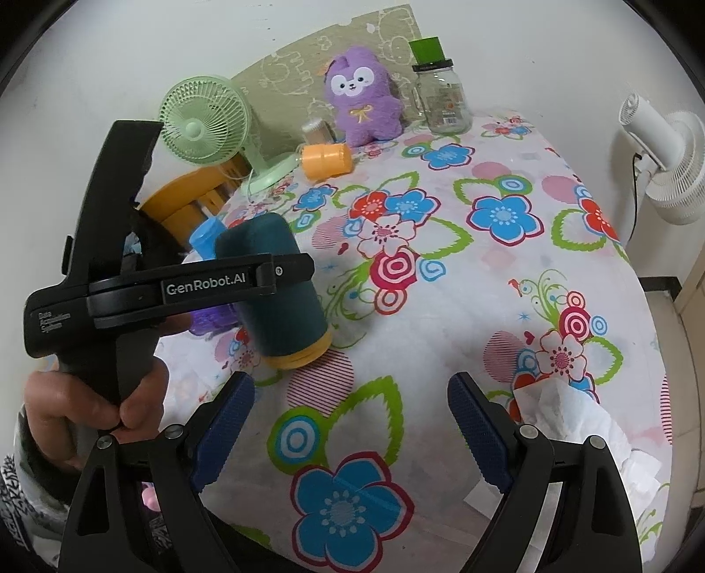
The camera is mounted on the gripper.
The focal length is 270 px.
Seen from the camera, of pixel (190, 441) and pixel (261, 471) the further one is pixel (261, 471).
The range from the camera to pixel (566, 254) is 18.3 centimeters.
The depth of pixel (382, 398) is 18.2 centimeters.
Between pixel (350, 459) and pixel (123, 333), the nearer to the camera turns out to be pixel (123, 333).
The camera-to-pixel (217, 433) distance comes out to 7.6 centimeters.
